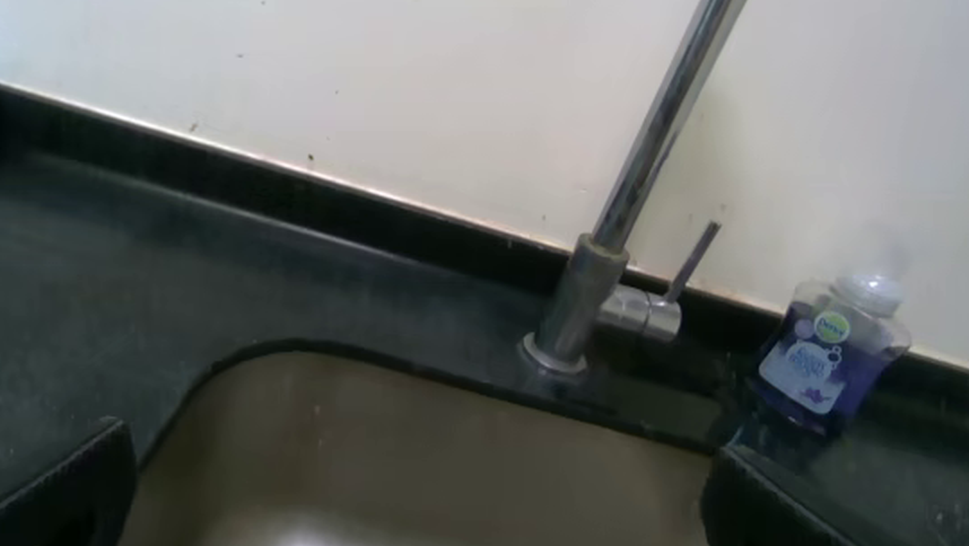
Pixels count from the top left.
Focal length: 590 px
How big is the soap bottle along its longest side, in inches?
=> 5 in.
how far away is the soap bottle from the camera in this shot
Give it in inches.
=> 18 in.
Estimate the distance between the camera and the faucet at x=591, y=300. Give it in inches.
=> 17 in.
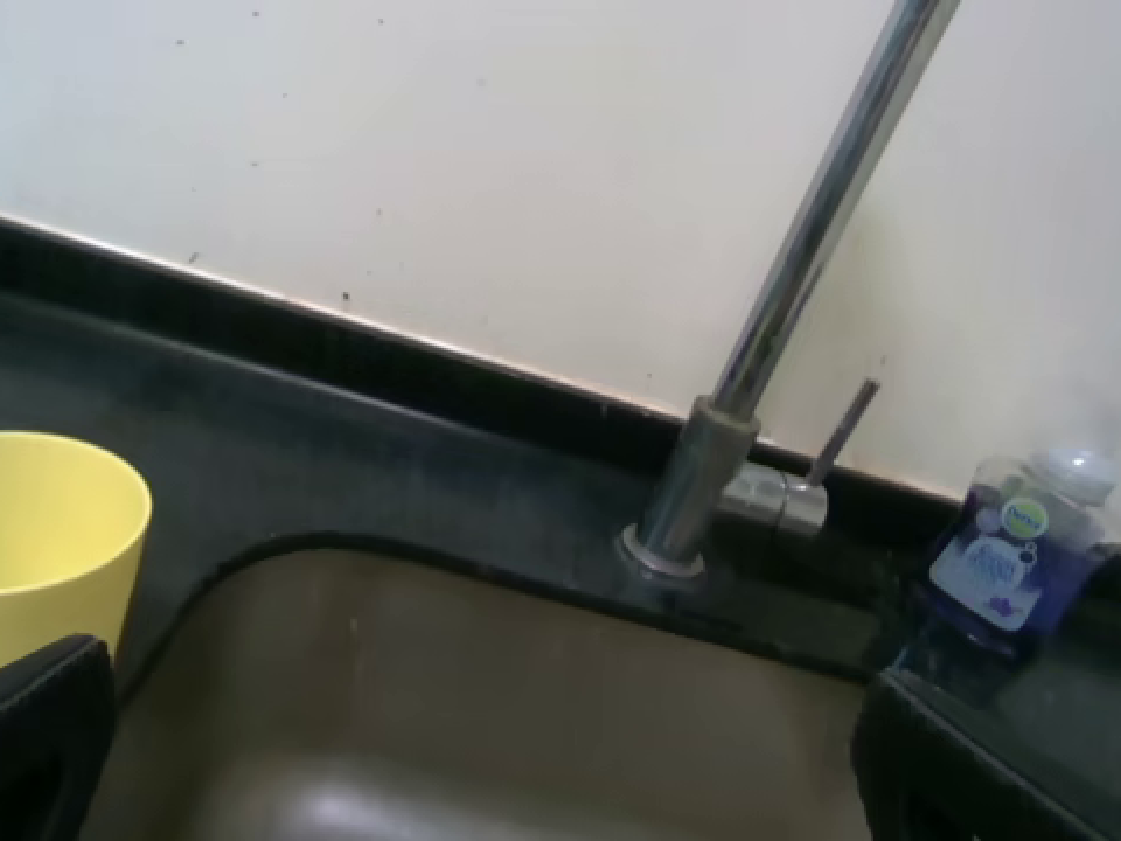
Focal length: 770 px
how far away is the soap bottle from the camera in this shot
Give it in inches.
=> 18 in.
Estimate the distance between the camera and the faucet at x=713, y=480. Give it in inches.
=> 17 in.
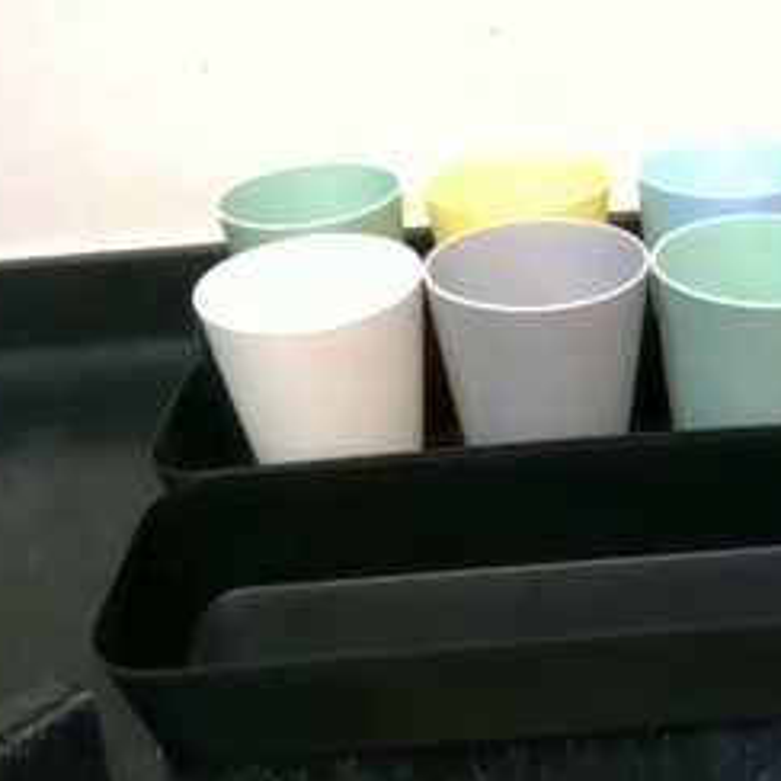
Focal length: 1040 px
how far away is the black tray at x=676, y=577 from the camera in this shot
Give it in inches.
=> 14 in.
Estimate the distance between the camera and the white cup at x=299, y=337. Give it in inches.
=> 13 in.
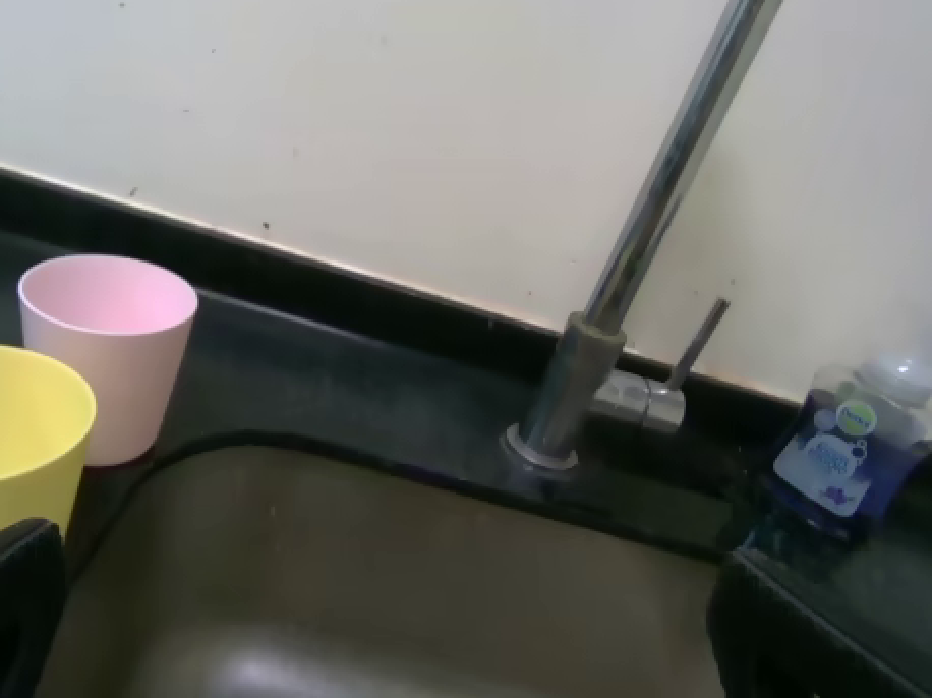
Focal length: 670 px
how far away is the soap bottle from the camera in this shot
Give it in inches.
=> 18 in.
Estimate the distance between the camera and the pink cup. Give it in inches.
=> 13 in.
